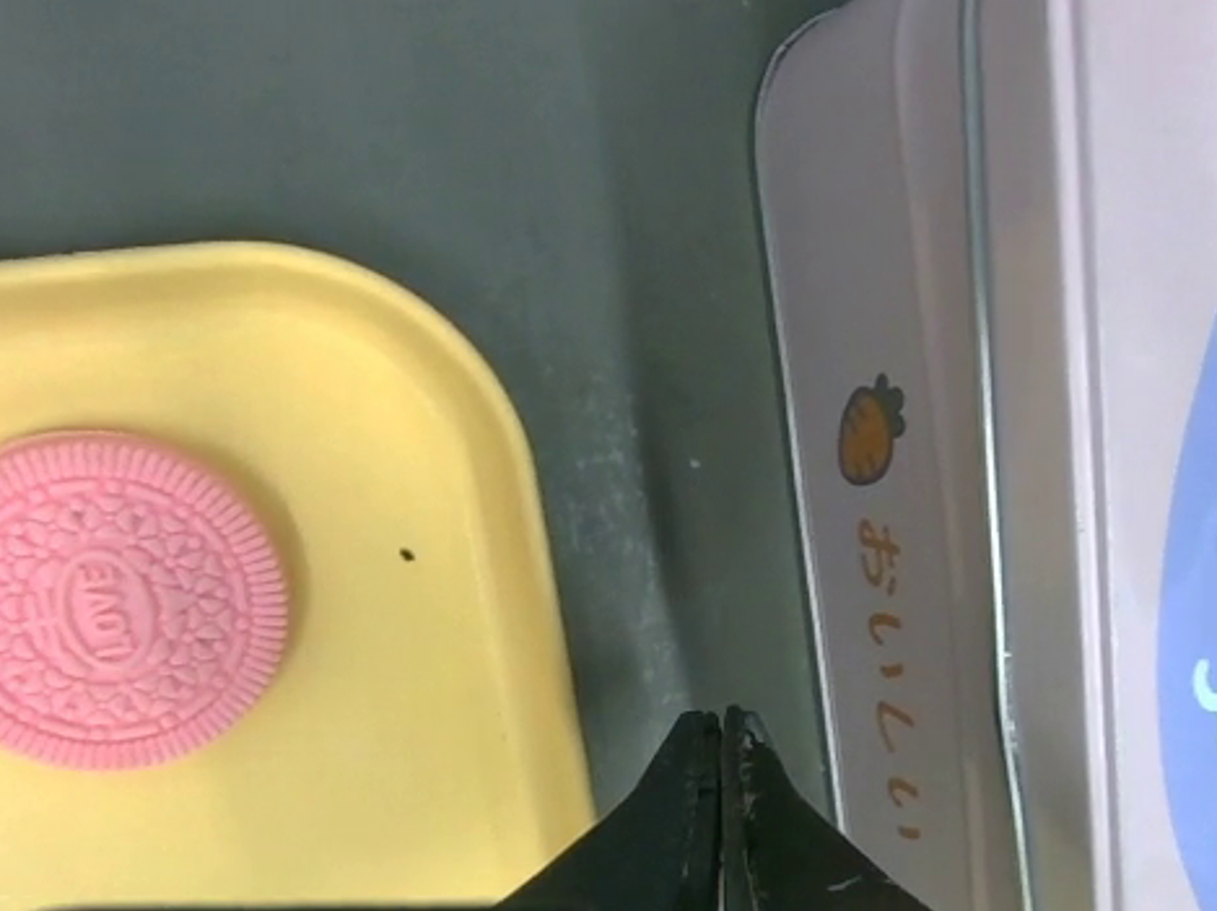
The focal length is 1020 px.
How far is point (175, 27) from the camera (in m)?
0.126
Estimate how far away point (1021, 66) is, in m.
0.095
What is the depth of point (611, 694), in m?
0.164
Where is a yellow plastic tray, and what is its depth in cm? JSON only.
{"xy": [408, 766], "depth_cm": 15.1}
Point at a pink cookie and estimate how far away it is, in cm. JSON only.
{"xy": [92, 585], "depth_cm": 12.6}
